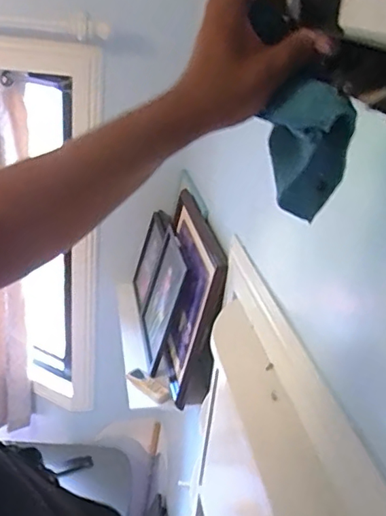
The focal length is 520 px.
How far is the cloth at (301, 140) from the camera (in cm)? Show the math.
Opposite edges: (307, 76), (307, 222)
Physical span: about 12.3 cm
Apparent span = 222 - 76 = 146 px
Depth = focal length * physical span / apparent span = 520 * 12.3 / 146 = 43.8 cm
